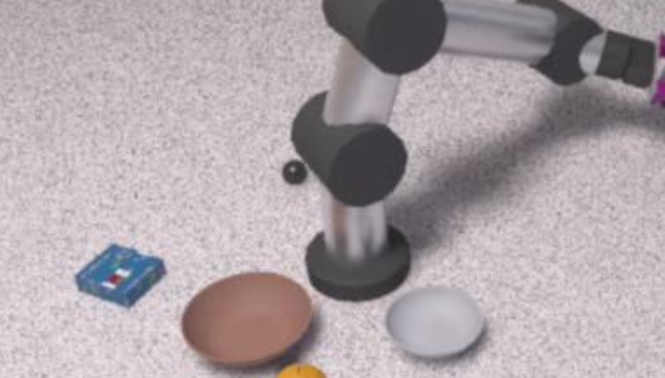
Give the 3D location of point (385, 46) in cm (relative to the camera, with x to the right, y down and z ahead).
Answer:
(5.9, -15.7, 105.6)

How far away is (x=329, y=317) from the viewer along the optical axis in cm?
121.5

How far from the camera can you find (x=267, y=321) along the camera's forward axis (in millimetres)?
1215

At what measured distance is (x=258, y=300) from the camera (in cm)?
123.5

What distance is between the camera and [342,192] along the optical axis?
1.134 metres

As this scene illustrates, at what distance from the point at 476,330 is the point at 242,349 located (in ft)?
0.922

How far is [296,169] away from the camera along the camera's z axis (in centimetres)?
143.6

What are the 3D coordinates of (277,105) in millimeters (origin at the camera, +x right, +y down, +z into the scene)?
(-94, -144, 1668)

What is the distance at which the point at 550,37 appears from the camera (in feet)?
4.292

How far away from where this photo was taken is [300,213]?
1.403 m

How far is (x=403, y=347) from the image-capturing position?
1.120 metres

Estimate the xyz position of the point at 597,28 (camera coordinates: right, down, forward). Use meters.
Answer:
(0.377, -0.227, 1.339)

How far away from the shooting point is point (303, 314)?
1187mm
